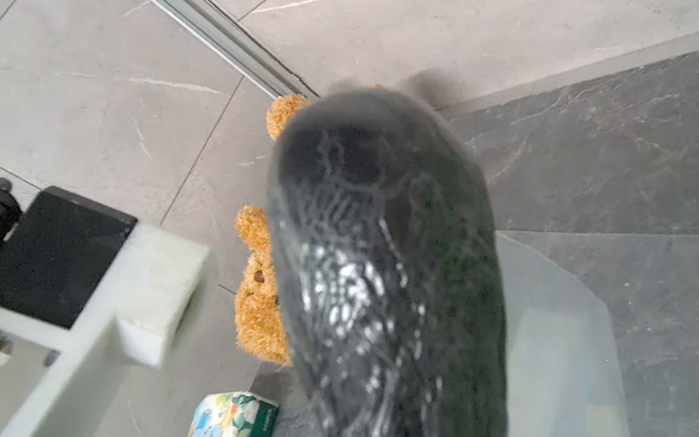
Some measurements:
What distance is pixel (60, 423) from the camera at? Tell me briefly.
About 13.1 cm.
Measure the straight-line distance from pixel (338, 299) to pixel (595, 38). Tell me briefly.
Roughly 52.1 cm in a straight line.
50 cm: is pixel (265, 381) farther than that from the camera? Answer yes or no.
Yes.
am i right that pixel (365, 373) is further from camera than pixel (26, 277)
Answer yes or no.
No.
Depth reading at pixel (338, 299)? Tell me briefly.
About 7.3 cm.
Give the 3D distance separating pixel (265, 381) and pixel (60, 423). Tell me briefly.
They're about 57.9 cm apart.
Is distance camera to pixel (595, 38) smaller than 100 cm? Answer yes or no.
Yes.
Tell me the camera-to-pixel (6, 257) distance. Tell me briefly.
About 14.3 cm.
